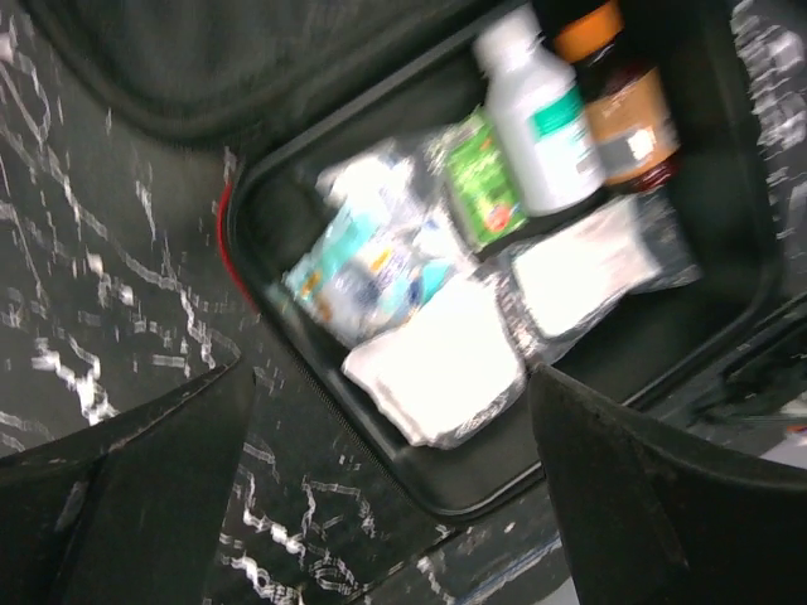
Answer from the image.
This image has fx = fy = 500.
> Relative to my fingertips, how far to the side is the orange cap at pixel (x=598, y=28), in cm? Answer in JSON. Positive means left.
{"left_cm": -10.6}
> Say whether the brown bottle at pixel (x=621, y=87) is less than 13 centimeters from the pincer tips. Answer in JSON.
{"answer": false}
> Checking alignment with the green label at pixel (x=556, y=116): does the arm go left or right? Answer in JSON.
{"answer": "right"}
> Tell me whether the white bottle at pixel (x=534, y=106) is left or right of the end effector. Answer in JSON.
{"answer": "right"}
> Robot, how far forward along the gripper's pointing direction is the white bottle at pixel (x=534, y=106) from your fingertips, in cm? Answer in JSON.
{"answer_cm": 15.8}
